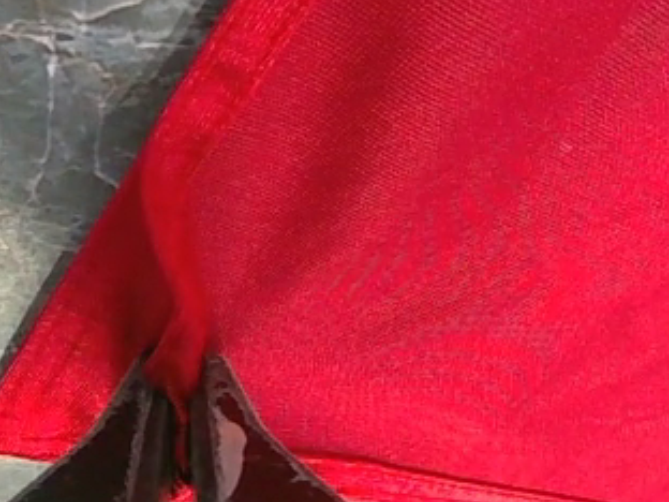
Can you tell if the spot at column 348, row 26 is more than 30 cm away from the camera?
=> No.
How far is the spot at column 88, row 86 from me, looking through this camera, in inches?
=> Its depth is about 4.1 in.
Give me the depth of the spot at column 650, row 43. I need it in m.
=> I'd say 0.126 m.
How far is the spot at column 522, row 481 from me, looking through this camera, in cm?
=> The camera is 21.2 cm from the spot at column 522, row 481.
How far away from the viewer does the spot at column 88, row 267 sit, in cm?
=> 12.5 cm from the camera.
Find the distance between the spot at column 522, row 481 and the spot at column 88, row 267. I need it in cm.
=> The distance is about 12.5 cm.
